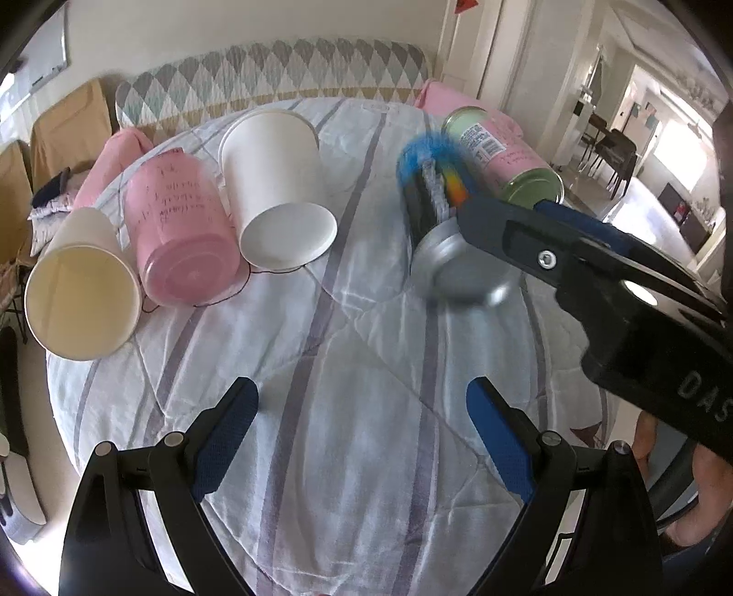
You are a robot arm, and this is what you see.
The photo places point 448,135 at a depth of 236 millimetres.
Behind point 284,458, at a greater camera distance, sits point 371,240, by 76 millimetres.
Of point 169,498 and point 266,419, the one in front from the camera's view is point 169,498.
